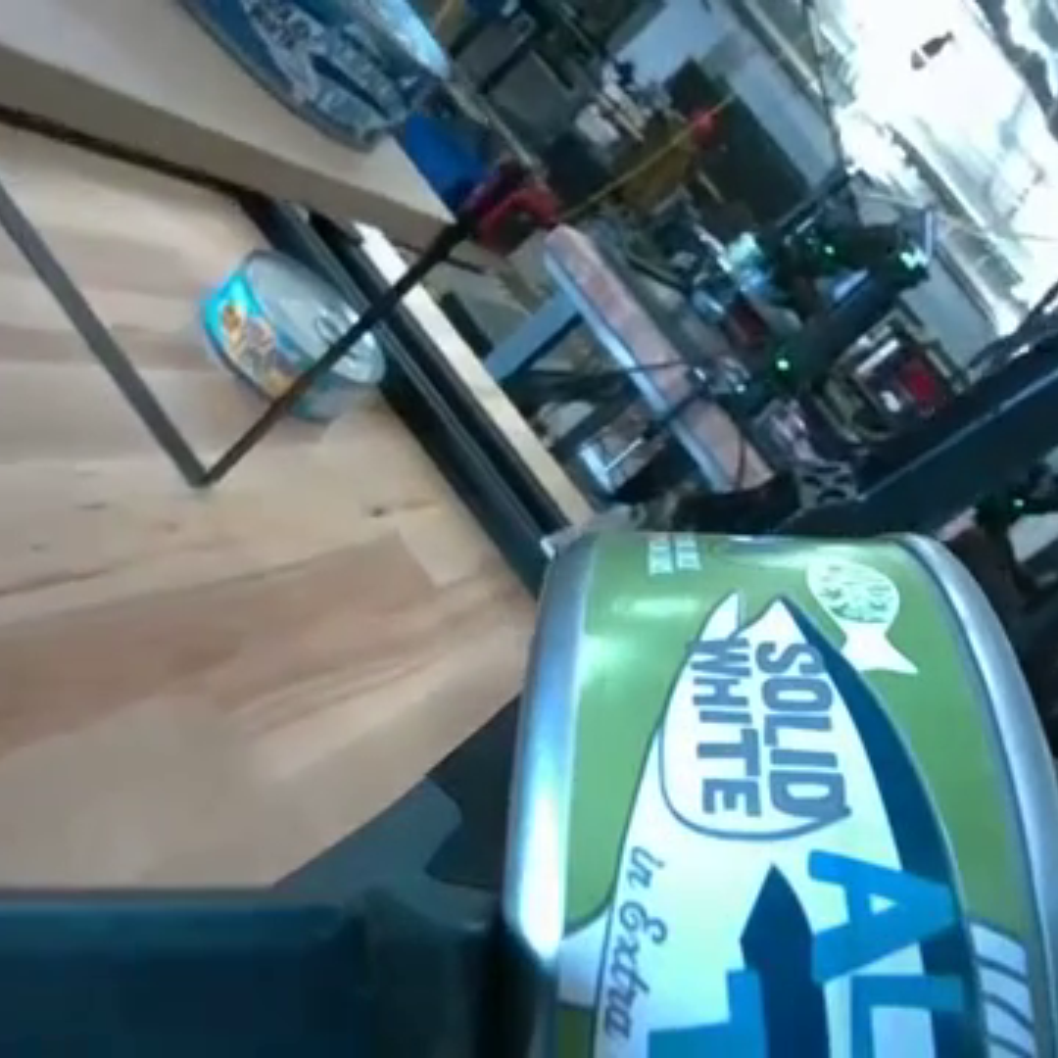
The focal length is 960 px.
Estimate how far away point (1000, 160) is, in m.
3.724
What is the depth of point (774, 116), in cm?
389.6
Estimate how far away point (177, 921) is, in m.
0.035
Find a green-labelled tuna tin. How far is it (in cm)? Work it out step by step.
Position in the image: (794, 868)
Endpoints: (515, 796), (1056, 796)
Apparent size = 1056 - 515 = 541 px
True size ≈ 3.9 cm
Depth = focal length × true size / apparent size = 960 × 3.9 / 541 = 6.9 cm
